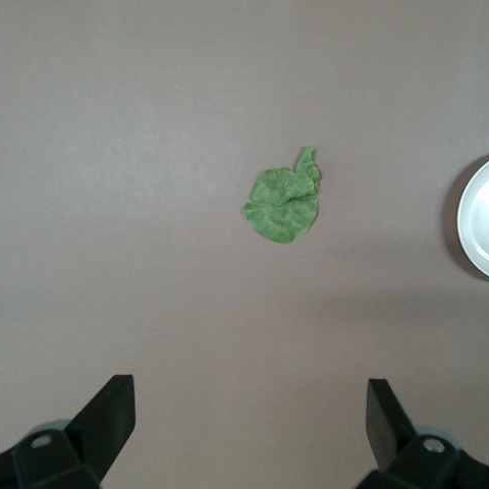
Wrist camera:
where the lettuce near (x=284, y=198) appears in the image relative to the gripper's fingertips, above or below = Above.
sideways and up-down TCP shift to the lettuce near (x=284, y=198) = 22 millimetres right, 100 millimetres up.
